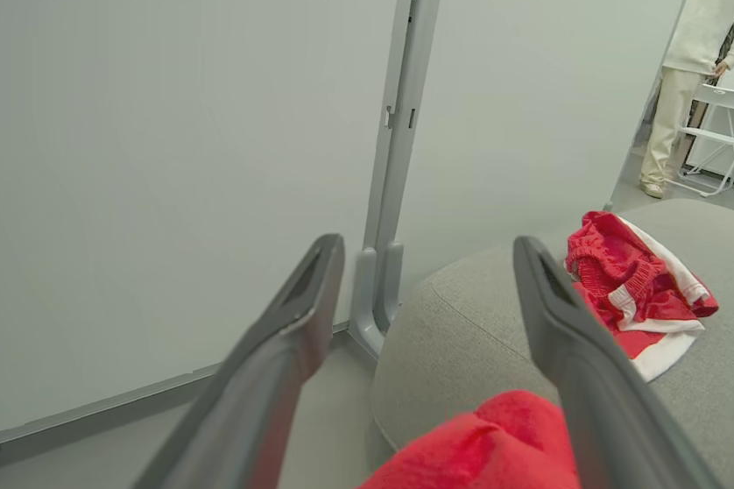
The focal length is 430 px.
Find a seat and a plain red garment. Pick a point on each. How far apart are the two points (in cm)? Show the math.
Seat: pixel (722, 98), depth ≈ 267.5 cm
Plain red garment: pixel (648, 298), depth ≈ 45.6 cm
Offset across the image ≈ 189.6 cm
Depth offset = 267.5 - 45.6 = 221.9 cm
Distance = sqrt(offset across the image^2 + depth offset^2) = sqrt(189.6^2 + 221.9^2) = 291.9 cm
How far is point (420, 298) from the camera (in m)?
0.540
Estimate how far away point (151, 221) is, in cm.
52.5
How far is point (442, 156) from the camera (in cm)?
82.9
